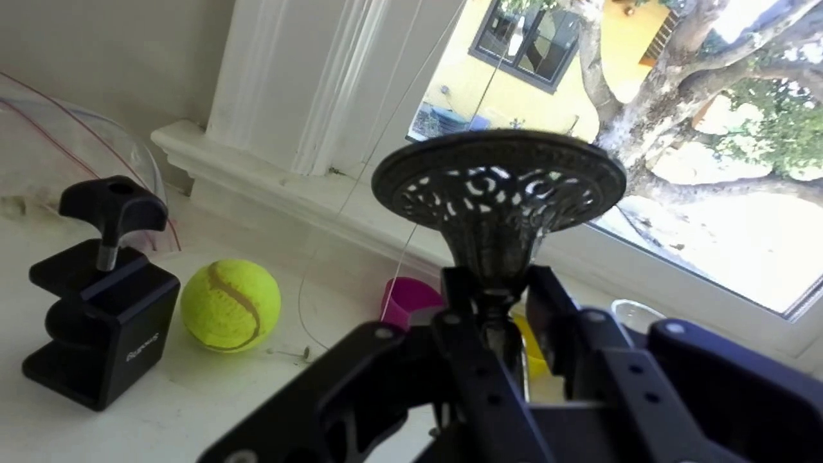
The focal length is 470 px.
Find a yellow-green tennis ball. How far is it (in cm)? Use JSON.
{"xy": [231, 305], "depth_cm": 29.9}
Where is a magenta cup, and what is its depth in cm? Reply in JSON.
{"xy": [406, 298], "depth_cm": 44.6}
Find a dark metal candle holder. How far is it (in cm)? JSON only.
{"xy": [489, 247], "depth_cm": 15.7}
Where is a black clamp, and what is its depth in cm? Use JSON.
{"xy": [128, 322], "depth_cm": 23.7}
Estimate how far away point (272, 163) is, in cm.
44.8
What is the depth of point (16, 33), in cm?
42.3
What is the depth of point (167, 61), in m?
0.428
